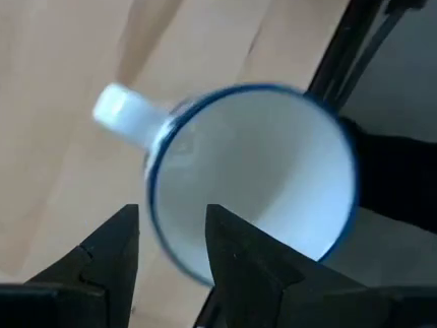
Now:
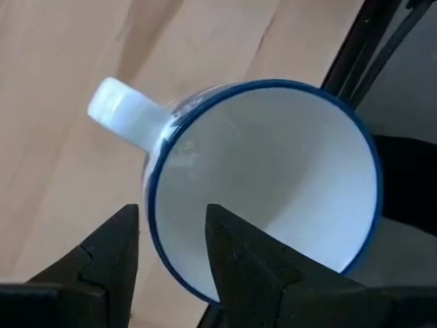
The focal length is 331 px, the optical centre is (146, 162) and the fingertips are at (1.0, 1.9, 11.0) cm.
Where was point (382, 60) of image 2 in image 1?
[364, 62]
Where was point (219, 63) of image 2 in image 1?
[211, 67]
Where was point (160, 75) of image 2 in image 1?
[157, 78]
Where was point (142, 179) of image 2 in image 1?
[143, 172]
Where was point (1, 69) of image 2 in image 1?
[9, 76]
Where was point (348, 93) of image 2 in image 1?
[333, 94]
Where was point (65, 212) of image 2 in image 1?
[70, 210]
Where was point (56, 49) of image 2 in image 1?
[61, 55]
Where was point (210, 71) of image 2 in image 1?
[204, 75]
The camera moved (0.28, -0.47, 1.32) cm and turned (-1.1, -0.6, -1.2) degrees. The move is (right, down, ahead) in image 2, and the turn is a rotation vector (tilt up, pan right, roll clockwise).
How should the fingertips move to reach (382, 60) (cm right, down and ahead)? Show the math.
Same point in image 1: (364, 62)
Lens distortion: small
Corrected for the turn = (364, 62) rotated by (1.1, 0.6, 1.2) degrees = (372, 59)
Shift in x = 372 - 382 = -10 px
Pixels from centre = 372 - 146 = 226 px
Depth = (focal length * move right - pixels from centre * move ahead) / shift = (331 * 0.28 - 226 * 1.32) / (-10) = (92.68 - 298.32) / (-10) = -205.64 / (-10) = 20.6 cm
Right of the camera: about 14.9 cm
Down from the camera: about -6.4 cm
From the fingertips = (right, down, depth) - fingertips = (14.9, -6.4, 20.6) - (1.0, 1.9, 11.0) = (13.9, -8.3, 9.6) cm
Between the fingers? no
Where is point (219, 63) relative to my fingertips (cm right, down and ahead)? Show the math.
Same point in image 1: (211, 67)
Lens distortion: small
Corrected for the turn = (211, 67) rotated by (1.1, 0.6, 1.2) degrees = (217, 61)
Shift in x = 217 - 219 = -2 px, too small to triangulate
Estimated depth: about 20.4 cm
Right of the camera = (x - centre x) * depth / focal length = (219 - 146) * 20.4 / 331 = 4.5 cm
Down from the camera = (y - centre y) * depth / focal length = (63 - 162) * 20.4 / 331 = -6.1 cm
From the fingertips = (right, down, depth) - fingertips = (4.5, -6.1, 20.4) - (1.0, 1.9, 11.0) = (3.5, -8.0, 9.4) cm
Between the fingers? no
